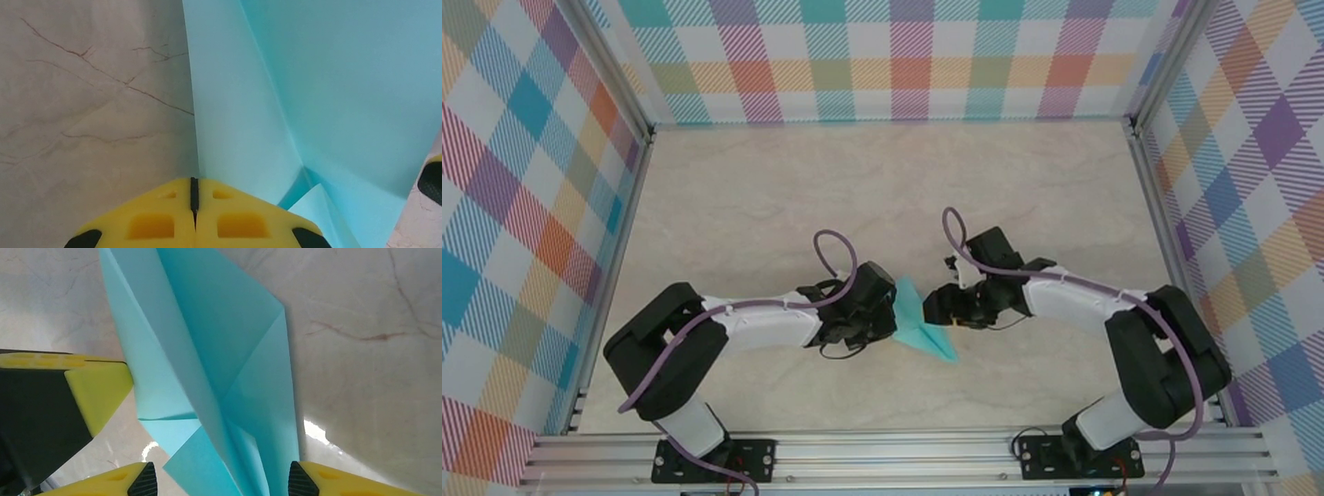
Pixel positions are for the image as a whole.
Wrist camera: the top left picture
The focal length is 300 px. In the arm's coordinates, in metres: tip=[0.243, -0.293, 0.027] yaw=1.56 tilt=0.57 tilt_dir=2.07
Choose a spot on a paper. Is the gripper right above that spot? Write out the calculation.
Paper: pixel (321, 49)
Spot straight below the gripper: (180, 181)
Offset right in the image: about 0.034 m
Offset up in the image: about 0.044 m
Image right, in the arm's axes = (cos(yaw), sin(yaw)) = (cos(1.56), sin(1.56)) = (0.011, 1.000)
Image up, in the arm's axes = (-sin(yaw), cos(yaw)) = (-1.000, 0.011)
Move = offset right * image right + offset up * image up = 0.034 * (0.011, 1.000) + 0.044 * (-1.000, 0.011) = (-0.044, 0.034) m
New position = tip + move = (0.243, -0.293) + (-0.044, 0.034) = (0.199, -0.259) m
Distance to move = sqrt((-0.044)^2 + 0.034^2) = 0.056 m
Lined up (within 0.02 m)? 0.056 >= 0.02, so no
